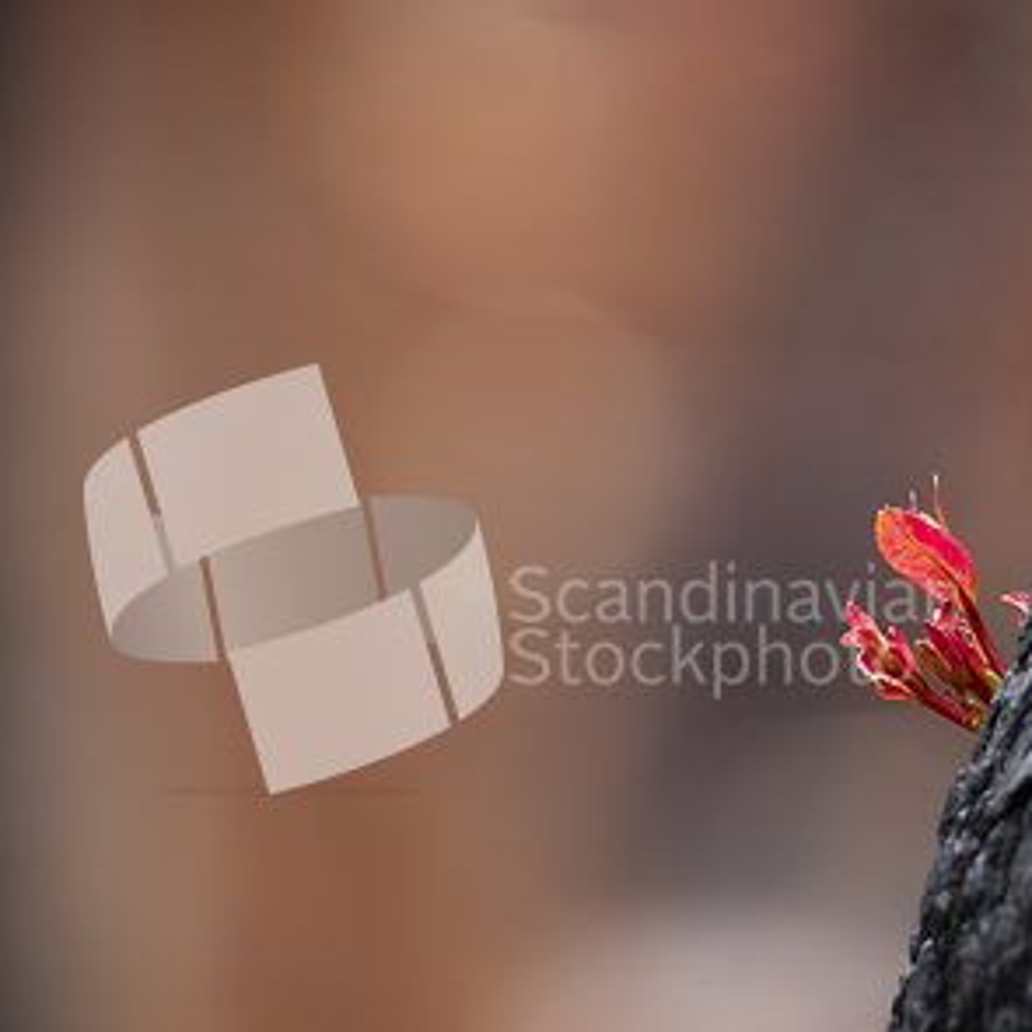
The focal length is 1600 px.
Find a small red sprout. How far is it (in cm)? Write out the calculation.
Pixel: (946, 634)
Opposite edges: (914, 498), (949, 718)
Size in the image = sqrt((949 - 914)^2 + (718 - 498)^2) = 223 px
True size: about 5.5 cm
Depth = focal length * true size / size in the image = 1600 * 5.5 / 223 = 39.5 cm
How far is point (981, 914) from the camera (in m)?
0.342
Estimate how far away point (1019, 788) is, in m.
0.340
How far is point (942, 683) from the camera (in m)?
0.401
